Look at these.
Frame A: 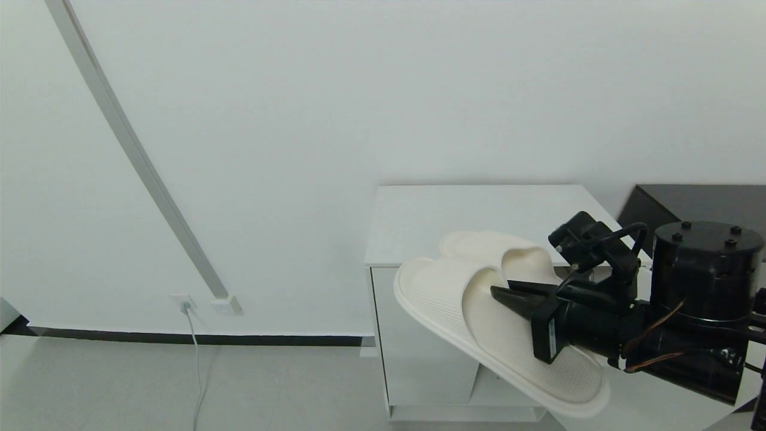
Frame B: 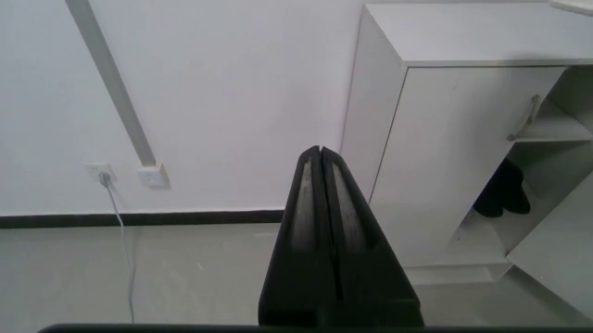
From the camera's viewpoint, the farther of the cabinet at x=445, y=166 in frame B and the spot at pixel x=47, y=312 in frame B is the spot at pixel x=47, y=312 in frame B.
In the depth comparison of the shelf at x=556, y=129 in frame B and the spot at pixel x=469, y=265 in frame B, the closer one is the shelf at x=556, y=129 in frame B.
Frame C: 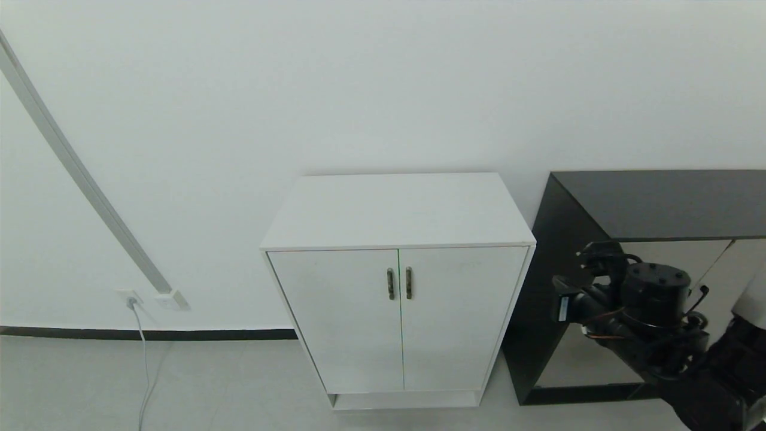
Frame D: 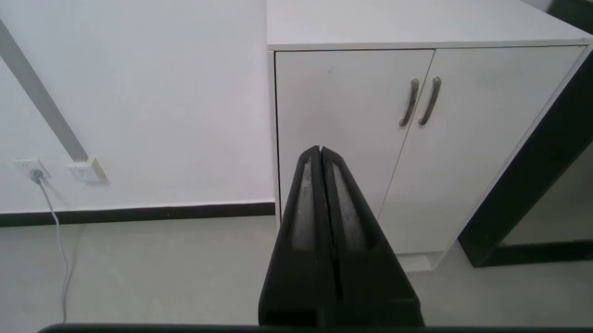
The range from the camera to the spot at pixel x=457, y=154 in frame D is 54.8 cm.
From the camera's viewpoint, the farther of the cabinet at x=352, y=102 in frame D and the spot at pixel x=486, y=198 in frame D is the spot at pixel x=486, y=198 in frame D.
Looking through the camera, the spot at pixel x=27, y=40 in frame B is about 57.7 cm away.
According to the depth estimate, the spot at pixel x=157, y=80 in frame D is 66.1 cm from the camera.
